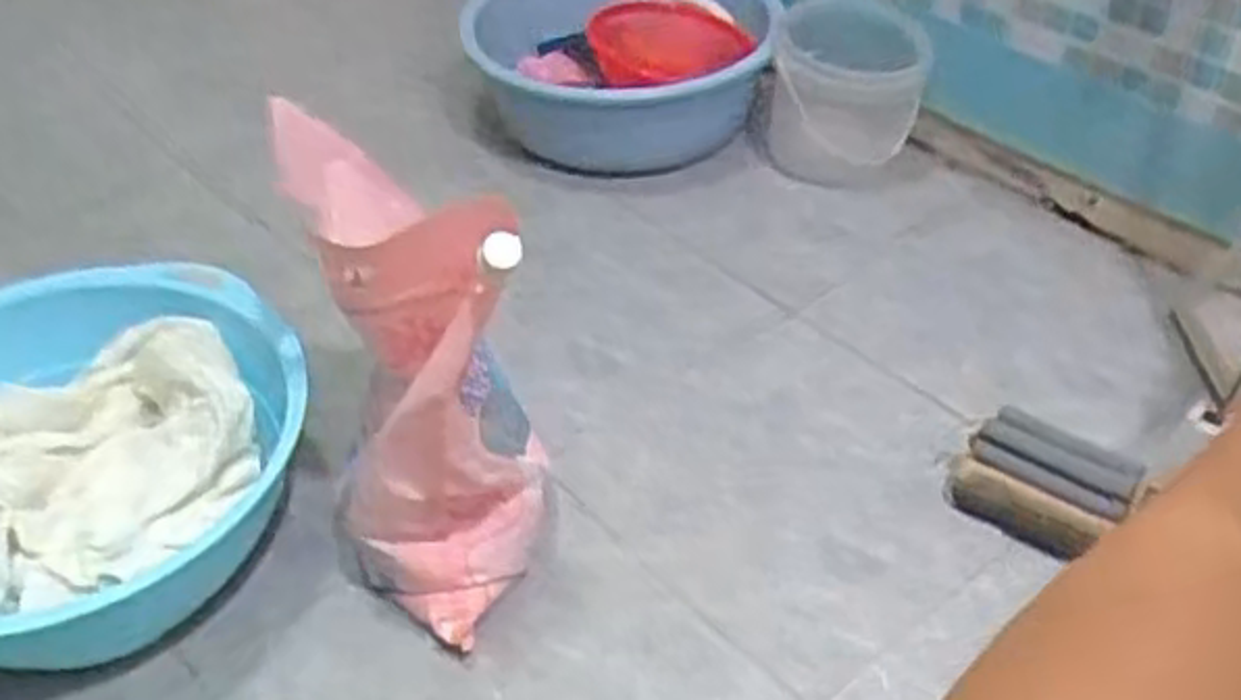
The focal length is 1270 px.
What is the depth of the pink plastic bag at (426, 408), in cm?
88.0
